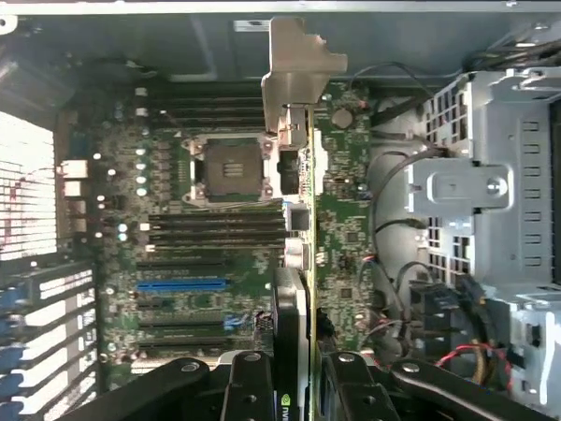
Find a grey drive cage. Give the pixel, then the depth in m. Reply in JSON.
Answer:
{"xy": [482, 187], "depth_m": 0.310}

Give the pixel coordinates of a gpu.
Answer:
(295, 225)

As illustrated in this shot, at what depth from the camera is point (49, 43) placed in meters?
0.280

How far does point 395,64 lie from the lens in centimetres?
34.8

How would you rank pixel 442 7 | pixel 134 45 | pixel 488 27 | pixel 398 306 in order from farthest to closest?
pixel 398 306 > pixel 134 45 > pixel 488 27 > pixel 442 7

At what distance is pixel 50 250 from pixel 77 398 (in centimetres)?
13.7

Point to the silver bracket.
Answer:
(298, 70)

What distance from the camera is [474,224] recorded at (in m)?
0.311

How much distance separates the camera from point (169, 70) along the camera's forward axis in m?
0.356

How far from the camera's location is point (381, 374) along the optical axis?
4.05 inches

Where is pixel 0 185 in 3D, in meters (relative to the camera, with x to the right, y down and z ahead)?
(-0.205, -0.018, 0.264)

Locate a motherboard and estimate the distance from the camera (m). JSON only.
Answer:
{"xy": [347, 243], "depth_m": 0.384}

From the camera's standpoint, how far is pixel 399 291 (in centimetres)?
38.7

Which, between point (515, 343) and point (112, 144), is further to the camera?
point (112, 144)

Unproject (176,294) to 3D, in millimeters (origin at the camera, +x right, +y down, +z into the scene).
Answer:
(-108, 87, 377)

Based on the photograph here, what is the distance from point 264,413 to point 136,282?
0.334 m

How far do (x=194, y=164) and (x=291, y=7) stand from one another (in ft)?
0.614

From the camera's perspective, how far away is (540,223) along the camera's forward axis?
31.0 centimetres

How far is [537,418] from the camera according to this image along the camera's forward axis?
7.7cm

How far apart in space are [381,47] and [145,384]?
12.11 inches

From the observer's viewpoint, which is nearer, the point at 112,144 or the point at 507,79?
the point at 507,79
